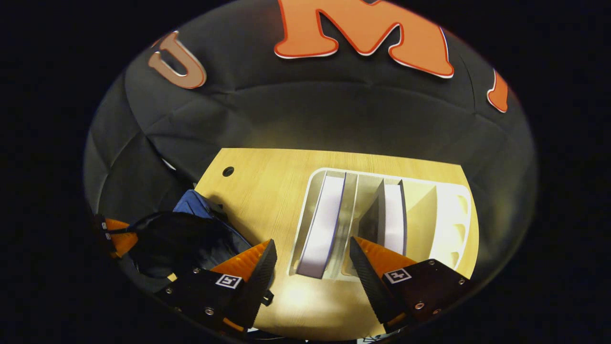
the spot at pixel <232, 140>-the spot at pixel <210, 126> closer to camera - The spot at pixel <210, 126>
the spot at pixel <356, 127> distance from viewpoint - 391 millimeters
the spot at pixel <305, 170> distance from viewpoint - 511 millimeters
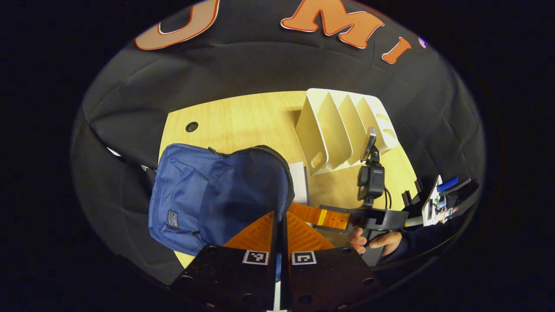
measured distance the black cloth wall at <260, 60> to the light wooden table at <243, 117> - 274 millimeters
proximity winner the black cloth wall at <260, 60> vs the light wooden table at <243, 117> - The black cloth wall
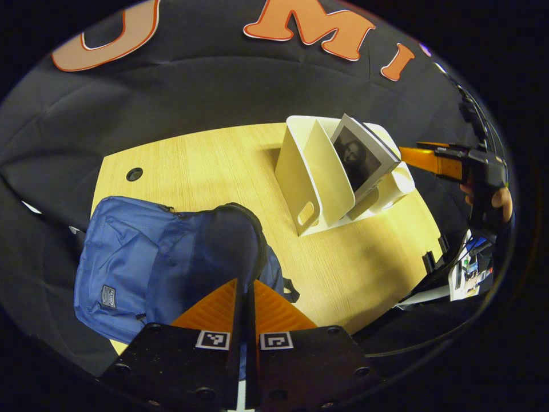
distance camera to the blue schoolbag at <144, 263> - 234 millimeters
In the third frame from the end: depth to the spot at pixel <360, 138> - 438 millimeters
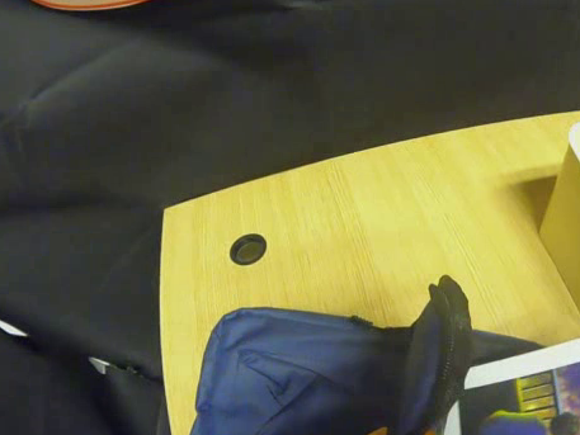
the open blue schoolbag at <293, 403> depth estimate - 315 millimeters
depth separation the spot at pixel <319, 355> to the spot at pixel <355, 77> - 181 millimeters
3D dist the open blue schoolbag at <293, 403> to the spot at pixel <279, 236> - 330 millimeters
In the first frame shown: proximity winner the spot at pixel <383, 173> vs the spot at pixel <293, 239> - The spot at pixel <293, 239>
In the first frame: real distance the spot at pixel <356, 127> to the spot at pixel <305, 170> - 229 millimeters
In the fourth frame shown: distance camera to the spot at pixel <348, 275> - 535 millimeters
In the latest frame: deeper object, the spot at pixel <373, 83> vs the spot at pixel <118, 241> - The spot at pixel <118, 241>
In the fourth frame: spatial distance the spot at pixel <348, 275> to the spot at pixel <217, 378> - 267 millimeters
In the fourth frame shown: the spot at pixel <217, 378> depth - 321 millimeters
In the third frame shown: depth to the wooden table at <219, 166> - 509 millimeters
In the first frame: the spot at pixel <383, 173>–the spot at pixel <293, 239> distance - 366 millimeters
